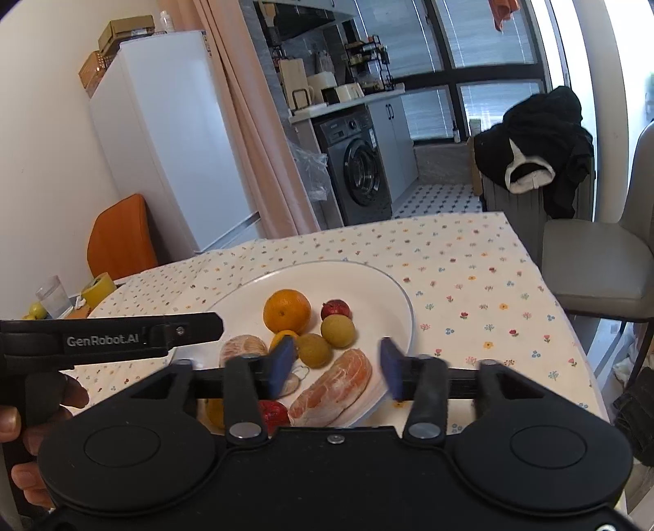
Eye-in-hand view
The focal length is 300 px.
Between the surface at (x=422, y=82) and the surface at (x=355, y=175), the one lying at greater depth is the surface at (x=422, y=82).
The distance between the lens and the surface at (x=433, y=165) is 8.1 feet.
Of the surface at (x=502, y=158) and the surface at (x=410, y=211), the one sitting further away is the surface at (x=410, y=211).
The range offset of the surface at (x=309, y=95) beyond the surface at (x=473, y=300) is 4.2 feet.
